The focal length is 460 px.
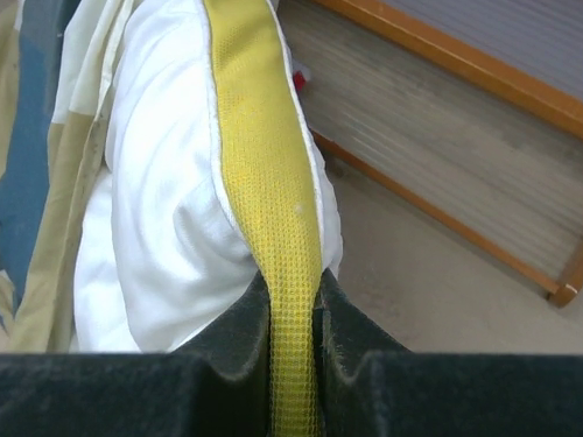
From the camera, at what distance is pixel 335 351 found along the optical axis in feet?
0.25

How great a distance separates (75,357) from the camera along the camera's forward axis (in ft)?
0.12

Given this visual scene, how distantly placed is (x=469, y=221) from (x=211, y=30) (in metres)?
0.34

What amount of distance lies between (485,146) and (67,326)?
0.41 m

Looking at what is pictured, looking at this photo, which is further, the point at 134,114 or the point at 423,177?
the point at 423,177

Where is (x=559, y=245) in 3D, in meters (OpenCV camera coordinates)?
(0.248, 0.025, 0.416)

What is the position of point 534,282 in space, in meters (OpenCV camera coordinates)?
(0.219, 0.058, 0.405)

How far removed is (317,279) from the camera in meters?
0.12

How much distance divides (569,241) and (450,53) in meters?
0.22

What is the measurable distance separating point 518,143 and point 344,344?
17.99 inches

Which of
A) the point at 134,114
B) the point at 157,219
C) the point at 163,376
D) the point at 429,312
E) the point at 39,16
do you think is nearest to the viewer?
the point at 163,376

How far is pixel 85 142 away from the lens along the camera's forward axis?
9.30 inches

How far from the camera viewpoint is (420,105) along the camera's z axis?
49.7cm

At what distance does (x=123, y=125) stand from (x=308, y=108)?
337 millimetres

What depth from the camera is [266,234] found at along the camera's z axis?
0.12m

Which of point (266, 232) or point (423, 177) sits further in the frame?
point (423, 177)

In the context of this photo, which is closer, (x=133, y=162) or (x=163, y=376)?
(x=163, y=376)

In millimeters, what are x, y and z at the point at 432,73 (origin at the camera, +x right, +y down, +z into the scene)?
(159, -163, 514)

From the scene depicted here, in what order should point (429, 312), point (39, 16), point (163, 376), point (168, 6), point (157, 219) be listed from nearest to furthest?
point (163, 376), point (157, 219), point (168, 6), point (39, 16), point (429, 312)

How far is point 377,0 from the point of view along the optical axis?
352mm

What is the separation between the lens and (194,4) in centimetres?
19.2

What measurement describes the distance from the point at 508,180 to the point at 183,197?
0.40 m

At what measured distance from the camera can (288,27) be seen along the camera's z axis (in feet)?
1.84
